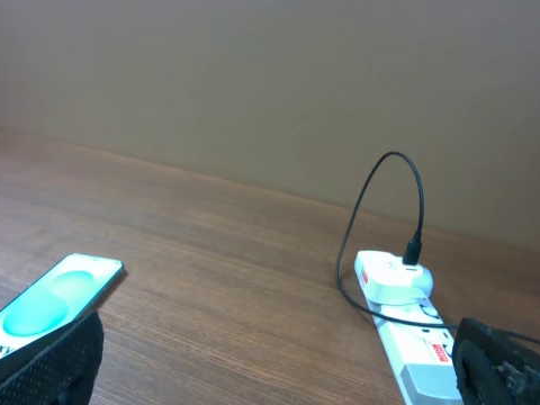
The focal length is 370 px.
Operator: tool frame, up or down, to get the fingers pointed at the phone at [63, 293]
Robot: Down.
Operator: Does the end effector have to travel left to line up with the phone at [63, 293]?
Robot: Yes.
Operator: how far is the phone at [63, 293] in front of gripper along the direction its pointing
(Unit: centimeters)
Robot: 20.9 cm.
